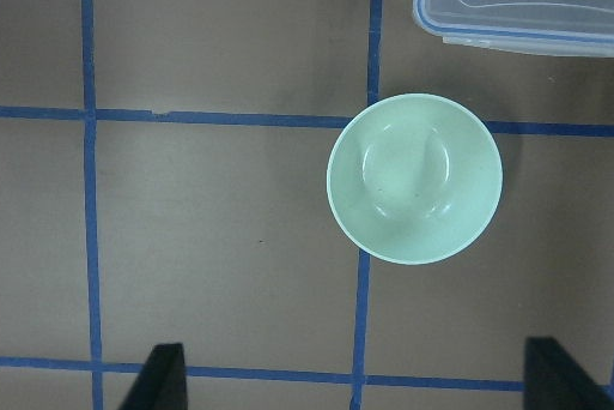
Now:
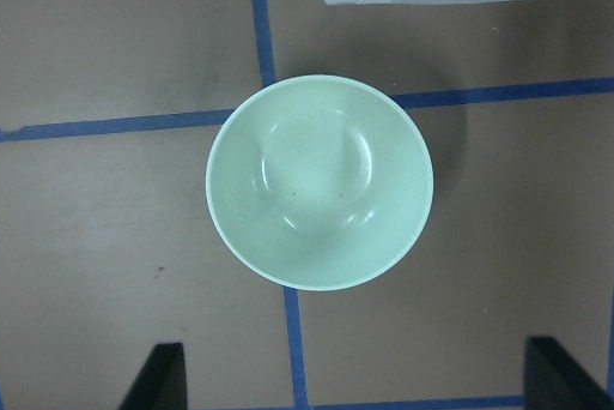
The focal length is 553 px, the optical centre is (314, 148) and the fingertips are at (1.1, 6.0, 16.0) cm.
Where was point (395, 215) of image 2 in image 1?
[465, 212]
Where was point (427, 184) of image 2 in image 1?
[496, 189]
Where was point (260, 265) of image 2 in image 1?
[358, 238]
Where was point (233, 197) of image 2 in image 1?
[341, 184]
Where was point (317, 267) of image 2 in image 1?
[400, 246]
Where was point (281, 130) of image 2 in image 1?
[382, 136]
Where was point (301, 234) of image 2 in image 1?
[388, 219]
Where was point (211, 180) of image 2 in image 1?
[331, 168]
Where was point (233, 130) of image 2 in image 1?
[351, 131]
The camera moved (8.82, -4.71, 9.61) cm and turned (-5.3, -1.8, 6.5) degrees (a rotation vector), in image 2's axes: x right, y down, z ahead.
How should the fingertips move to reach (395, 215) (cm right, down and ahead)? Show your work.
Same point in image 1: (465, 212)
Lens distortion: small
Corrected for the turn = (465, 212) rotated by (5.3, 1.8, -6.5) degrees = (486, 142)
Parallax in x = 486 - 395 = 91 px
Pixels from centre = 486 - 314 = 172 px
Depth = (focal length × move right - pixels from centre × move ahead) / parallax = (553 × 8.82 - 172 × 9.61) / 91 = (4877.46 - 1652.92) / 91 = 3224.54 / 91 = 35.4 cm
Right of the camera = (x - centre x) × depth / focal length = (395 - 314) × 35.4 / 553 = 5.2 cm
Down from the camera = (y - centre y) × depth / focal length = (215 - 148) × 35.4 / 553 = 4.3 cm
From the fingertips = (right, down, depth) - fingertips = (5.2, 4.3, 35.4) - (1.1, 6.0, 16.0) = (4.1, -1.7, 19.4) cm
Between the fingers? no
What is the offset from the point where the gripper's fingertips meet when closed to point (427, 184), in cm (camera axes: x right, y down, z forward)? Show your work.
Same point in image 1: (496, 189)
Lens distortion: small
Corrected for the turn = (496, 189) rotated by (5.3, 1.8, -6.5) degrees = (516, 116)
Parallax in x = 516 - 427 = 89 px
Pixels from centre = 516 - 314 = 202 px
Depth = (focal length × move right - pixels from centre × move ahead) / parallax = (553 × 8.82 - 202 × 9.61) / 89 = (4877.46 - 1941.22) / 89 = 2936.24 / 89 = 33.0 cm
Right of the camera = (x - centre x) × depth / focal length = (427 - 314) × 33.0 / 553 = 6.7 cm
Down from the camera = (y - centre y) × depth / focal length = (184 - 148) × 33.0 / 553 = 2.1 cm
From the fingertips = (right, down, depth) - fingertips = (6.7, 2.1, 33.0) - (1.1, 6.0, 16.0) = (5.6, -3.9, 17.0) cm
Between the fingers? no
